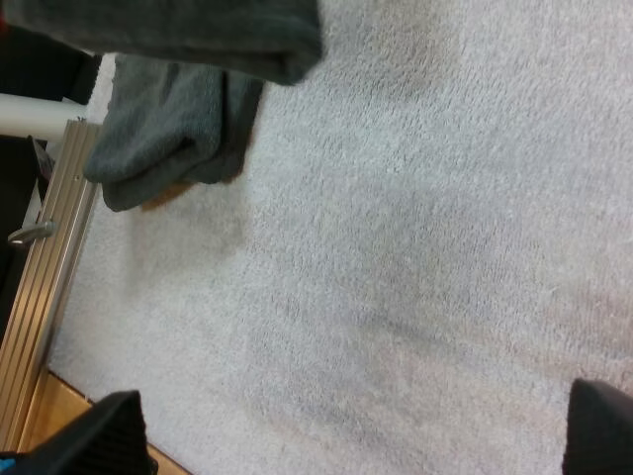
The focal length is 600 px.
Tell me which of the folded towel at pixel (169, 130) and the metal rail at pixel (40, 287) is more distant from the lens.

The metal rail is deeper.

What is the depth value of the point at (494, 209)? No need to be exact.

About 36 centimetres from the camera.

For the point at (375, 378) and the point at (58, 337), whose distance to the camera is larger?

The point at (58, 337) is the more distant one.

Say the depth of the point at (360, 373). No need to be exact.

About 40 centimetres.

